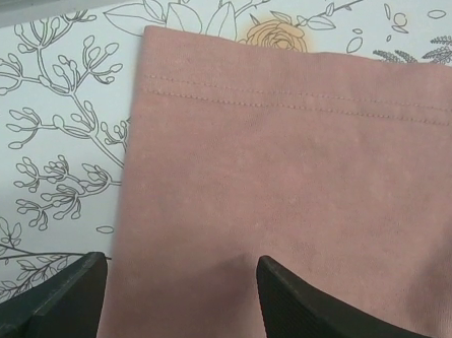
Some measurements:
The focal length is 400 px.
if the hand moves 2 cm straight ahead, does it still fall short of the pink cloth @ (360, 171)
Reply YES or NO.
YES
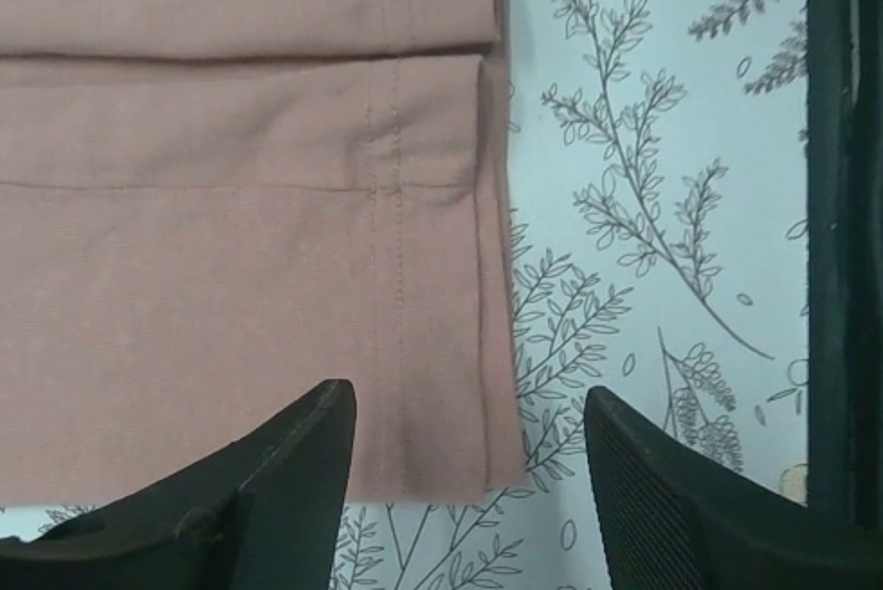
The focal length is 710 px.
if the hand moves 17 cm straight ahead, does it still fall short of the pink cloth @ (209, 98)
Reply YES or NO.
NO
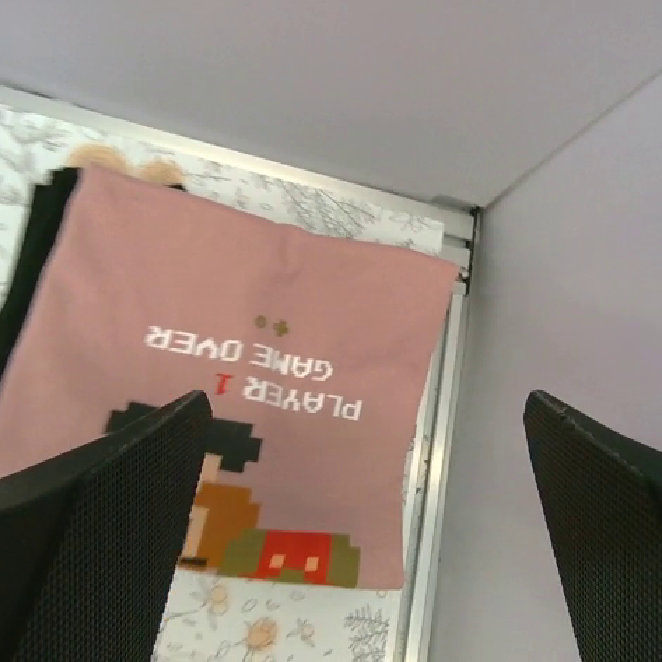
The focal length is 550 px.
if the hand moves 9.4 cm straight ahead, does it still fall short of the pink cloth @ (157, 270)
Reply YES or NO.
YES
